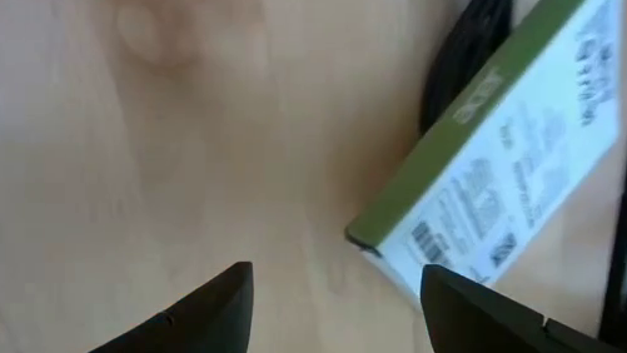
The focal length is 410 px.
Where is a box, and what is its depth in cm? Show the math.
Position in the image: (511, 158)
Opposite edges: (396, 283), (620, 20)
Size in the image = sqrt((620 - 396)^2 + (283 - 20)^2) = 345 px
Real size: about 10.9 cm
Distance = focal length * real size / size in the image = 410 * 10.9 / 345 = 13.0 cm
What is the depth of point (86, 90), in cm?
10.5
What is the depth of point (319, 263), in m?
0.149
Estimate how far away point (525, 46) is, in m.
0.119
